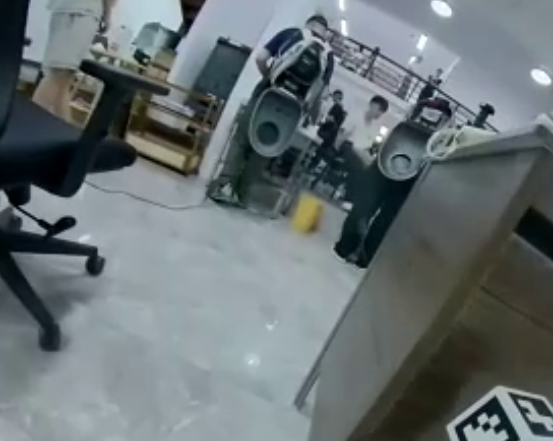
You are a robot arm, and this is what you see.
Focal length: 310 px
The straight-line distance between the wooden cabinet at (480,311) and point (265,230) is 79.9 inches.
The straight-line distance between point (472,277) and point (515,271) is 1.8 inches.
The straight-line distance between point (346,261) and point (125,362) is 75.2 inches.
